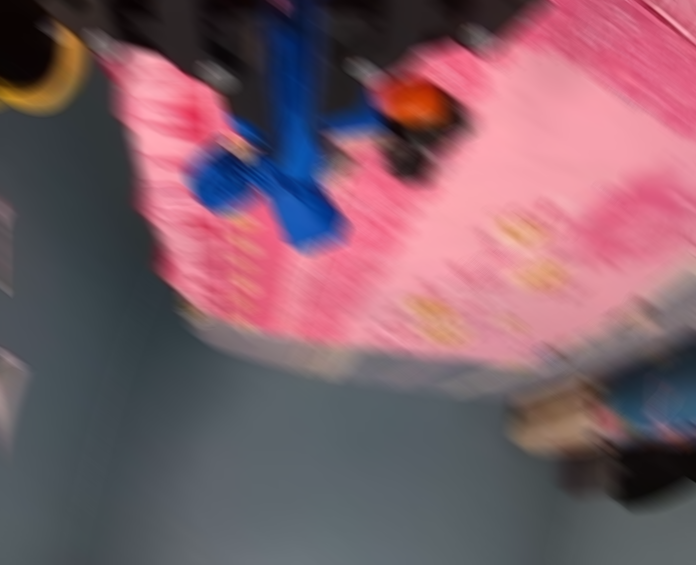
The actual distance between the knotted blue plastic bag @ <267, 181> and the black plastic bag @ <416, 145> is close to 31 centimeters.
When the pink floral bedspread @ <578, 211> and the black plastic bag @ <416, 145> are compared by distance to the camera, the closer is the black plastic bag.
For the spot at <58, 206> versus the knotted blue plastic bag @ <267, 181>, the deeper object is the spot at <58, 206>.
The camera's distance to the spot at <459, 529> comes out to 161 centimeters.
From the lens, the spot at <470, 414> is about 188 centimeters away.
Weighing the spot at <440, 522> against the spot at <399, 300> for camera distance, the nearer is the spot at <399, 300>.
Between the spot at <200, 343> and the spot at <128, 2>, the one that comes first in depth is the spot at <128, 2>.
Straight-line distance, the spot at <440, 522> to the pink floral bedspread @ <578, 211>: 178 centimeters.
